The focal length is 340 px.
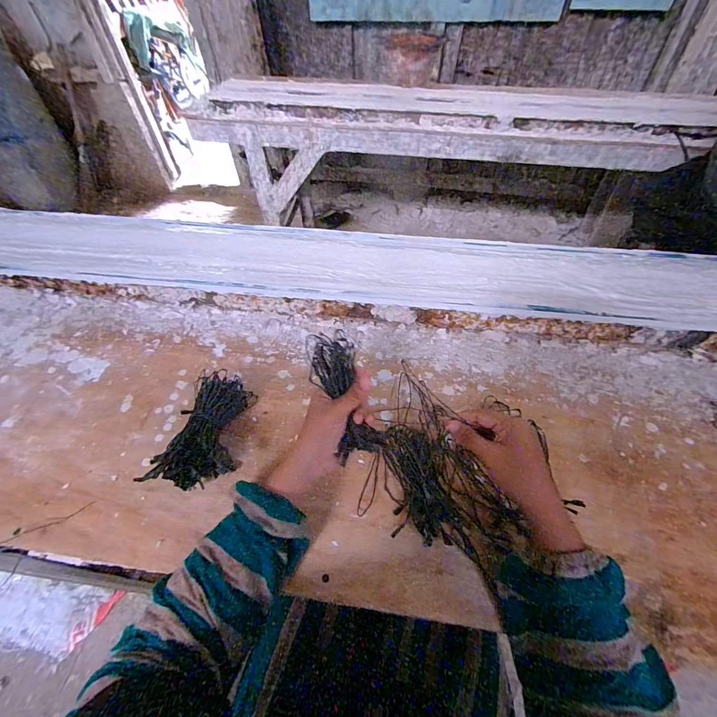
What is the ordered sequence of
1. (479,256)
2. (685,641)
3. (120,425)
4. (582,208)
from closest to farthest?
(685,641)
(120,425)
(479,256)
(582,208)

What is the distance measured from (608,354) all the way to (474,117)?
1.02 m

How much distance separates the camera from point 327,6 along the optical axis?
164.7cm

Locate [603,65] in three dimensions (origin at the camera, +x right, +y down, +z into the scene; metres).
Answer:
(1.254, -1.499, 1.728)

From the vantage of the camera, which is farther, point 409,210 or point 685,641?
point 409,210

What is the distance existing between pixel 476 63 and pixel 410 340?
79.10 inches

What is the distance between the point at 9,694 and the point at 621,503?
1.49m

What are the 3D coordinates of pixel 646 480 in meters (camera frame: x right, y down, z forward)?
(0.357, 0.151, 0.419)

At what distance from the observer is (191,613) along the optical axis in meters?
0.29

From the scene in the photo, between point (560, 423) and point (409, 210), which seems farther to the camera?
point (409, 210)

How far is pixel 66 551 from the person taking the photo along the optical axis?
38.0 cm

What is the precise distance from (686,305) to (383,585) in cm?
59.1

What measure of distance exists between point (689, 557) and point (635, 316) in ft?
1.03

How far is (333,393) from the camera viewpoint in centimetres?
37.0

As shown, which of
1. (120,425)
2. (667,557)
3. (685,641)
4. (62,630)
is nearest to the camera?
(685,641)

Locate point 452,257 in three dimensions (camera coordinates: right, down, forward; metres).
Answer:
(0.167, -0.180, 0.602)

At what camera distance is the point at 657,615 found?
335mm

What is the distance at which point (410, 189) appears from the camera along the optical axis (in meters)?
2.27

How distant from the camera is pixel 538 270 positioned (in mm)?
570

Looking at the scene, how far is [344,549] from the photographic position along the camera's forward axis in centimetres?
37.2

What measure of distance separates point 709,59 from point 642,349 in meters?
1.97

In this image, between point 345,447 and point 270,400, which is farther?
point 270,400

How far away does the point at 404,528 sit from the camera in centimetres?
38.3
